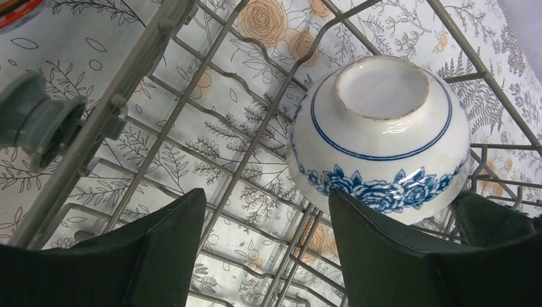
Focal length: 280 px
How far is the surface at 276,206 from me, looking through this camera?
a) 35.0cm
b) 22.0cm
b
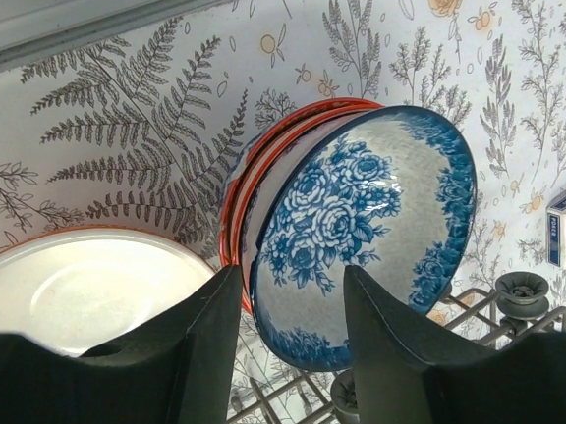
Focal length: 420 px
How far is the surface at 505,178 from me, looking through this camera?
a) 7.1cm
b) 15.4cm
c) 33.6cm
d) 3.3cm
c
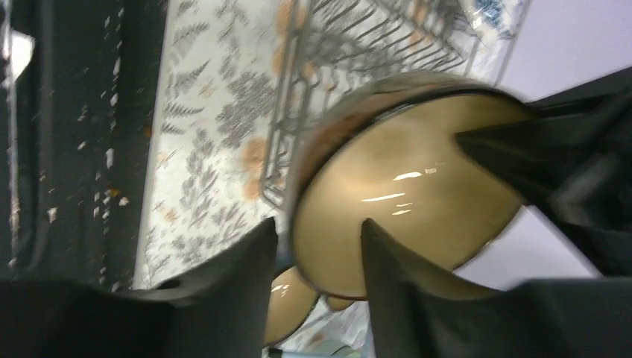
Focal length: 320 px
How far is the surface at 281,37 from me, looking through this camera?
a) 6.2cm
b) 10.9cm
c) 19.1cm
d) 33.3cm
d
